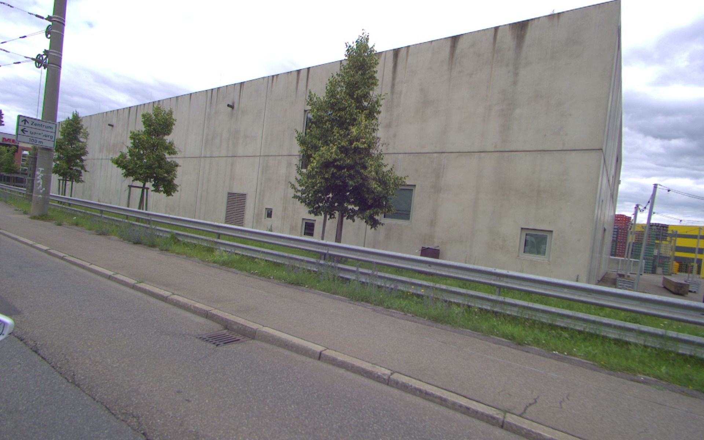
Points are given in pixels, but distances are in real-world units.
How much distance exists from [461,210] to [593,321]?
234 inches

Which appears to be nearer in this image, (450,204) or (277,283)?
(277,283)

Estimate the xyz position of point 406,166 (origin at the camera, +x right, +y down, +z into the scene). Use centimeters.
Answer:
(181, -209, 1243)

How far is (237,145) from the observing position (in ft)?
59.9

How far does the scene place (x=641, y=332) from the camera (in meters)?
5.29

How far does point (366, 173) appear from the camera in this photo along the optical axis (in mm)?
9106

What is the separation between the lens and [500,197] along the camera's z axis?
1056cm

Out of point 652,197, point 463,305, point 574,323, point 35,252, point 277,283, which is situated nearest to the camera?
point 574,323

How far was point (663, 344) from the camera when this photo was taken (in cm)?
517

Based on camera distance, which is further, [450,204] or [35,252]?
[450,204]

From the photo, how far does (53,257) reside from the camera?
8133mm

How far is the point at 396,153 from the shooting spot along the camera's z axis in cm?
1272

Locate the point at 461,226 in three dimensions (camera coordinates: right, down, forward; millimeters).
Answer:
(3351, -114, 11190)

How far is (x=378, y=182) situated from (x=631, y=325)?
6.27 metres

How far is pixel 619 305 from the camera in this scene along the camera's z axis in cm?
548

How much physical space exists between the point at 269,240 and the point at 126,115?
2387 cm

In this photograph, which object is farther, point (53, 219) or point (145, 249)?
point (53, 219)

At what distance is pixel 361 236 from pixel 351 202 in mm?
3602

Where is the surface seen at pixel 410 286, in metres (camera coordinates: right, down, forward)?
(1.14, 1.09, 7.22)

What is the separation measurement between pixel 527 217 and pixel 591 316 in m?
4.00

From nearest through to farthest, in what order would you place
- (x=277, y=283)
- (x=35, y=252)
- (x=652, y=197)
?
(x=277, y=283) → (x=35, y=252) → (x=652, y=197)

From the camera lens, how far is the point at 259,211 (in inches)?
669

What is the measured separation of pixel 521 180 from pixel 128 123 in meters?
27.2
